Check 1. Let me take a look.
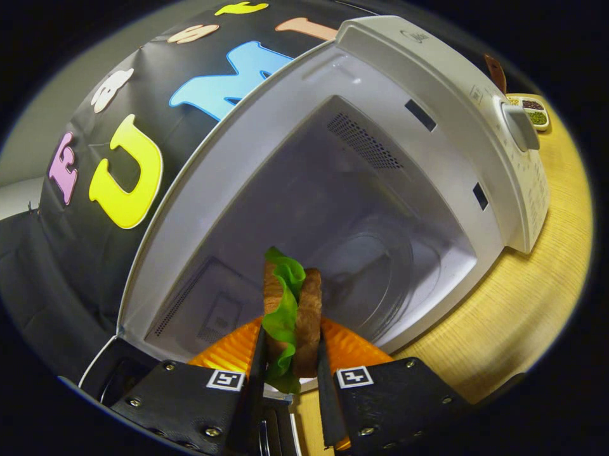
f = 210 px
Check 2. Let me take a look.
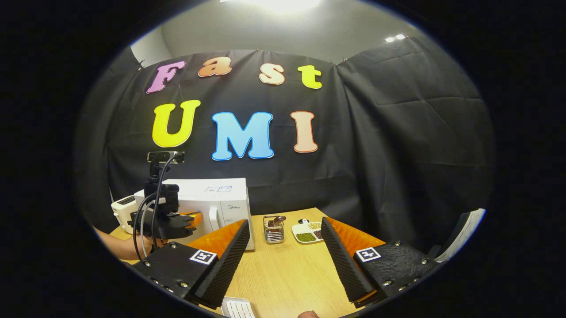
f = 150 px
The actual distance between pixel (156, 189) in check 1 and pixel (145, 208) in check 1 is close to seven centimetres.
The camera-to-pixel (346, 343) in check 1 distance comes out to ten centimetres.
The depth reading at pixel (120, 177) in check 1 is thirty-eight centimetres.
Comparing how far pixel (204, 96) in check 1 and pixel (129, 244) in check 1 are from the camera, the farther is pixel (129, 244) in check 1.
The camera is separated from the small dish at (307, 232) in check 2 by fifty-two centimetres.
